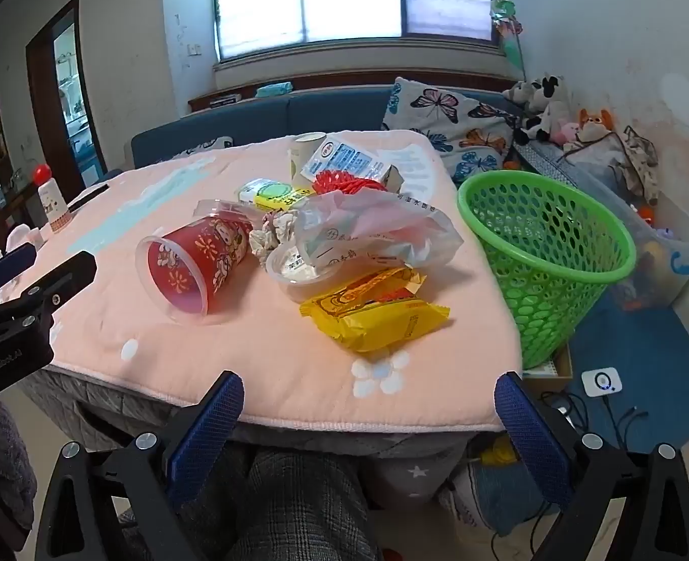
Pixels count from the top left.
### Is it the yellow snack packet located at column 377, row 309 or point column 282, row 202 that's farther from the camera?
point column 282, row 202

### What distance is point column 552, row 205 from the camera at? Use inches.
17.1

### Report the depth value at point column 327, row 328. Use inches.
8.5

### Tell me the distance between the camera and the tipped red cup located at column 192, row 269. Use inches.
9.2

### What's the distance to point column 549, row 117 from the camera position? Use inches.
38.7

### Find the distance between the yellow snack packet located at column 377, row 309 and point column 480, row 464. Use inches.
15.2

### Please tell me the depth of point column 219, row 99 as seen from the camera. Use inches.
60.1

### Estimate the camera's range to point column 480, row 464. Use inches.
15.8

